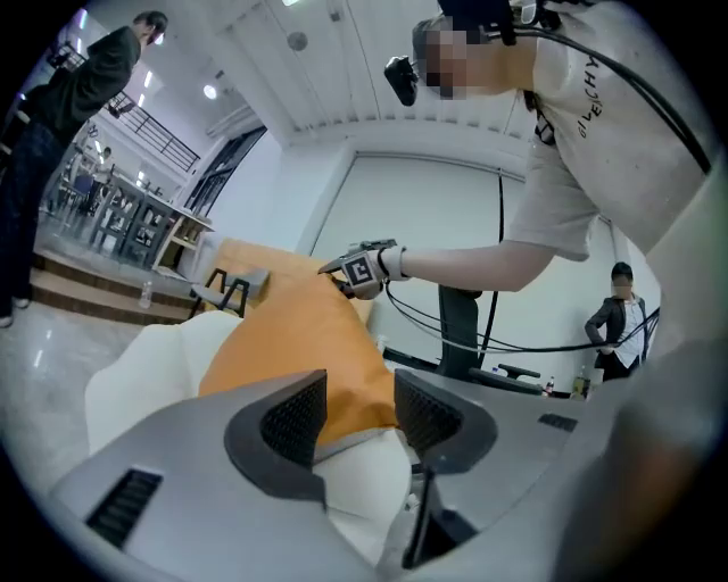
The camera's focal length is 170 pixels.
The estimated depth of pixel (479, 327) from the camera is 1.14 m.
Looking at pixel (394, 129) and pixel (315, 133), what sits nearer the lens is pixel (394, 129).
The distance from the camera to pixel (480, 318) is 1.16 m.
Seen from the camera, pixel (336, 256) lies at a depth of 1.61 m.
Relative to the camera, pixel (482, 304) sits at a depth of 1.18 m.
